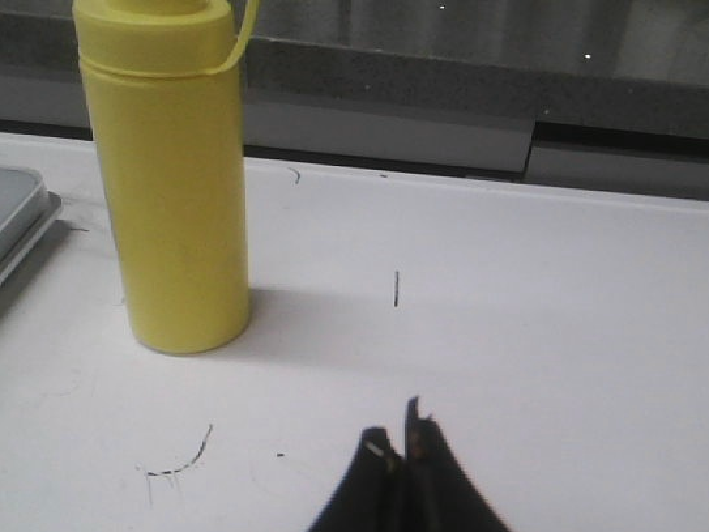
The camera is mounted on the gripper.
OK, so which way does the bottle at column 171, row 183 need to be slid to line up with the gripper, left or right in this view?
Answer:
Right
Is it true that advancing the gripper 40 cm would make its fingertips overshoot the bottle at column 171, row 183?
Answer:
Yep
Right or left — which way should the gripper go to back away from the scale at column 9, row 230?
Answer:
Right
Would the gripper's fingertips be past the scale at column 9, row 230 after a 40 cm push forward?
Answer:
Yep
